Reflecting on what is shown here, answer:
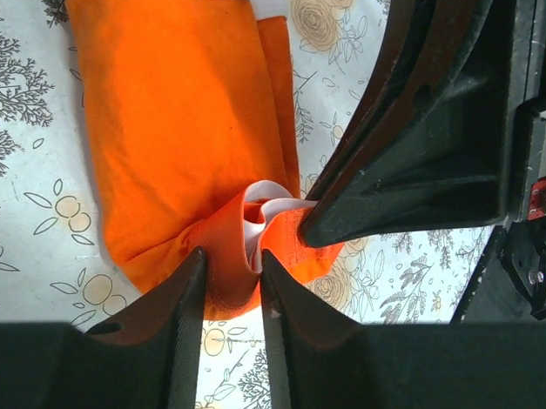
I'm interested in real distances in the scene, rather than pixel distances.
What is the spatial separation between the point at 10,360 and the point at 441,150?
0.152 metres

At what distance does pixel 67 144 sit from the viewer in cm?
15.1

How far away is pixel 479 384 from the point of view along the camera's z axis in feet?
0.107

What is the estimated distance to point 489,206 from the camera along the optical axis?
0.154 meters

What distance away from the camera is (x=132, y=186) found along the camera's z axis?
0.488 feet

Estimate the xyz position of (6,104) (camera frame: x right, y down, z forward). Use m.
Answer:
(-0.106, -0.040, 0.139)

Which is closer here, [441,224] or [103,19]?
[103,19]

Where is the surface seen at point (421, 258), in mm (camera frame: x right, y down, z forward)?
(107, 40, 282)

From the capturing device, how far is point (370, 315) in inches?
9.56

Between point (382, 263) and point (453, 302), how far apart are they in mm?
84

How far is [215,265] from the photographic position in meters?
0.140

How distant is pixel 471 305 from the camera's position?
308 millimetres

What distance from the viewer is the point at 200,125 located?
159 millimetres

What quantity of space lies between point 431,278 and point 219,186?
0.195 metres

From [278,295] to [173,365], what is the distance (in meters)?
0.034

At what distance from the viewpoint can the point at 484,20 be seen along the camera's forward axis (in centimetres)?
10.9

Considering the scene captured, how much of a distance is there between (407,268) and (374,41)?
0.554 feet

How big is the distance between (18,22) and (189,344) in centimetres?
14.9

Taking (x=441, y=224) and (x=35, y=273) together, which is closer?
(x=35, y=273)

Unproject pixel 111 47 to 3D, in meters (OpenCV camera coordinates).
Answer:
(-0.063, -0.061, 0.140)
